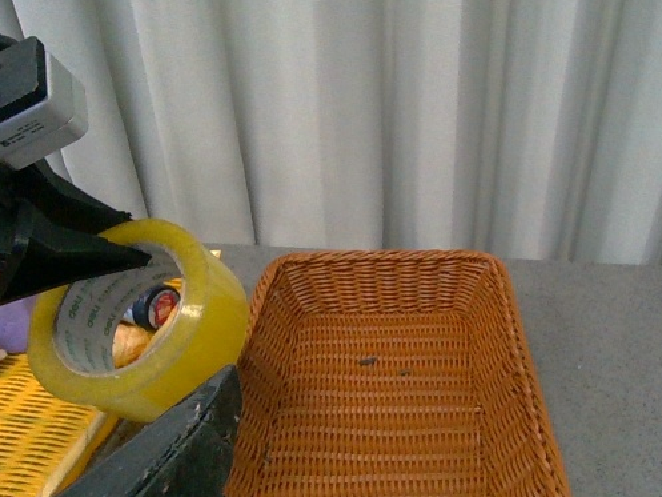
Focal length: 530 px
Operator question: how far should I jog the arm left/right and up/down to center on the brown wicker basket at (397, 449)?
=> Shift it 0.015 metres left and 0.264 metres down.
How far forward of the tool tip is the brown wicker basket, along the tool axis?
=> Looks like 0.206 metres.
